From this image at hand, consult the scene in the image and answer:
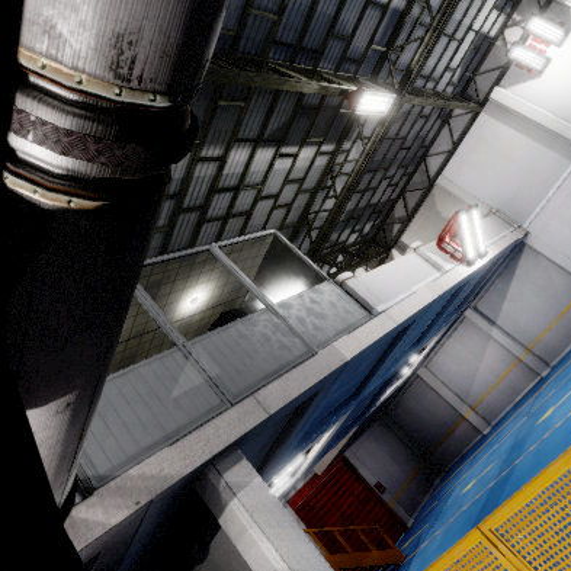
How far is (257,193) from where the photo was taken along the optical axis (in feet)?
42.2

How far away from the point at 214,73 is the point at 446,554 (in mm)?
6966

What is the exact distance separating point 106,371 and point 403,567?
17063 mm

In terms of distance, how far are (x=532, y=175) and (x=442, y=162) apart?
3.57 meters

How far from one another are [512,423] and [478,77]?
13326mm

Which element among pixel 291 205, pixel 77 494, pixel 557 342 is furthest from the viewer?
pixel 557 342

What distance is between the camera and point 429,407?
77.3 ft

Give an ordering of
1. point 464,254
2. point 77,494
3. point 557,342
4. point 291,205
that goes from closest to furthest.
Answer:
point 77,494 → point 464,254 → point 291,205 → point 557,342

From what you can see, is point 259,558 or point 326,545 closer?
point 259,558

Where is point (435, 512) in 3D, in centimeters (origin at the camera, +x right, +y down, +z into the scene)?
(544, 809, 1842)

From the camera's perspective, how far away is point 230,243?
31.1ft

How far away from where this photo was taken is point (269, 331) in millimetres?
7996

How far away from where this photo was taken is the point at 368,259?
68.9 ft

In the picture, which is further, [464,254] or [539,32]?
[539,32]

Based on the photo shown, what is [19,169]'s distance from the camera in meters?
1.05

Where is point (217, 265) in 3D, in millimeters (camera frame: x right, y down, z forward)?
(-1438, -473, 9731)

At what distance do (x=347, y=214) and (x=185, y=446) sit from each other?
556 inches

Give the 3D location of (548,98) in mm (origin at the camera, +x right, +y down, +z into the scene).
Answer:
(9762, -7002, 16598)

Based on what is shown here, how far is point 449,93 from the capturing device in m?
17.3

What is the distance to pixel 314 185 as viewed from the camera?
14911 mm

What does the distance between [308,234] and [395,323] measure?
664cm

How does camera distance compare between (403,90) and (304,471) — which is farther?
(304,471)

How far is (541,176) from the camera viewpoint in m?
17.5
